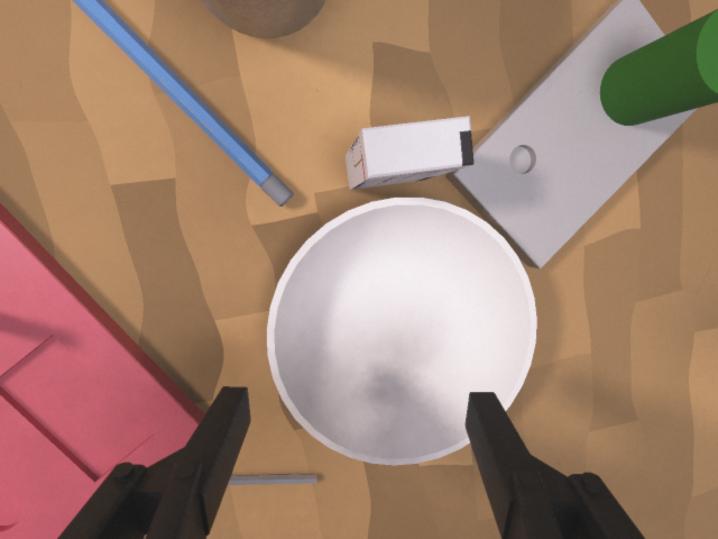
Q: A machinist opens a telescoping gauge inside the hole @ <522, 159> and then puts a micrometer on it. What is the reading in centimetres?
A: 1.3
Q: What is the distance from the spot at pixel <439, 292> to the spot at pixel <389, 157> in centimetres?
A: 8.8
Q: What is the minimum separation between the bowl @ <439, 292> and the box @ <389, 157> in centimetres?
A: 0.7
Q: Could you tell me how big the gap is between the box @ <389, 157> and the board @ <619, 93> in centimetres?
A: 1.1
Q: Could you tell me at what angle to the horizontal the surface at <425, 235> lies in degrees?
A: 43
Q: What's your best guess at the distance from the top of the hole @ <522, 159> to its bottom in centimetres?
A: 0.5
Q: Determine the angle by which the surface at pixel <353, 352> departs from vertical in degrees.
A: 90
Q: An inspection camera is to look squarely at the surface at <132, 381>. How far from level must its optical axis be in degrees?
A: 90
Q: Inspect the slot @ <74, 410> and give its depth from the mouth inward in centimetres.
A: 0.4
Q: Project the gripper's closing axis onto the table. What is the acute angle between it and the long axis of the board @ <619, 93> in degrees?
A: 46
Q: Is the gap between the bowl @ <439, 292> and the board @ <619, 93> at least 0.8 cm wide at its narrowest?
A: yep
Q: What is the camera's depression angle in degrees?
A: 80
